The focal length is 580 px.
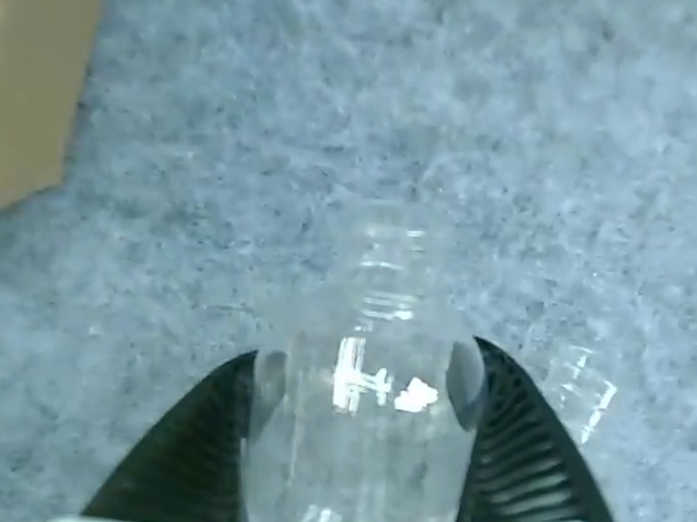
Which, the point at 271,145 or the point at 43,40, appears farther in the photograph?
the point at 271,145

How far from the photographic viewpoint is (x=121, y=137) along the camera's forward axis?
0.14m

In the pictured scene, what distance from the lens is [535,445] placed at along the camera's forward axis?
0.09m

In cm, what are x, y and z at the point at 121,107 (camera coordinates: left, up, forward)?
(5.1, 3.5, 13.4)

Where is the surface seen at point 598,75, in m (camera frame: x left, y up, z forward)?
(-0.057, 0.043, 0.130)

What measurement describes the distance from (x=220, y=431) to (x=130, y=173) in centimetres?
6.9

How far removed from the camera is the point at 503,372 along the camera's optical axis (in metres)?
0.11

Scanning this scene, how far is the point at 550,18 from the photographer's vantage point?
0.415ft

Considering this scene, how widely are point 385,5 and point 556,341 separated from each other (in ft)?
0.30

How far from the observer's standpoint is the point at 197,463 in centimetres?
9.1

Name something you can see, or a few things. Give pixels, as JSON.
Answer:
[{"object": "clear bottle", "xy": [363, 391]}]

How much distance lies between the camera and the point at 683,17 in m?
0.13

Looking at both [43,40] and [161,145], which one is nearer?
[43,40]

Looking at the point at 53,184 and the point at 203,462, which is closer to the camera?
the point at 203,462

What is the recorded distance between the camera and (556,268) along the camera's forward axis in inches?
5.64

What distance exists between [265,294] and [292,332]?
0.039 feet

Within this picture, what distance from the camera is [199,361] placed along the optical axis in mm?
151

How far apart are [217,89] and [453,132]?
0.06 meters
